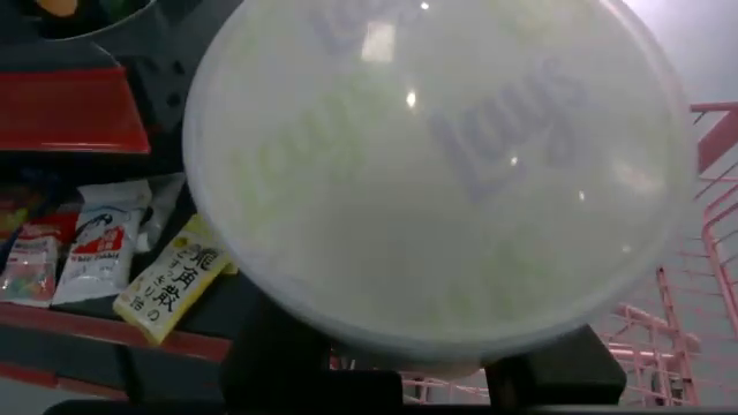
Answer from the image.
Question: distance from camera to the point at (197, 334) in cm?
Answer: 55 centimeters

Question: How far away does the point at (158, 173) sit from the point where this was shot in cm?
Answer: 77 centimeters

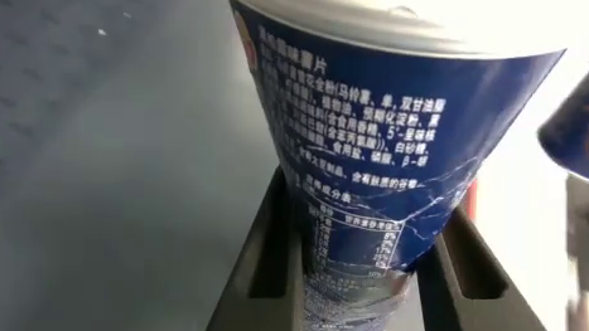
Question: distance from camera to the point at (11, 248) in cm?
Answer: 24 centimeters

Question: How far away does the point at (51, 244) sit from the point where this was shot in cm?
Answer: 24 centimeters

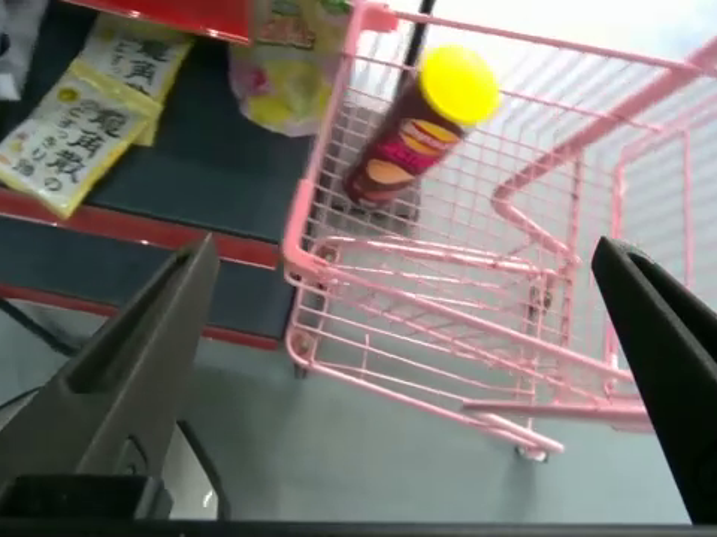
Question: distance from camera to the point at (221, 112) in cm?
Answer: 69 centimeters

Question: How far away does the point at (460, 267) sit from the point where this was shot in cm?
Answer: 120 centimeters

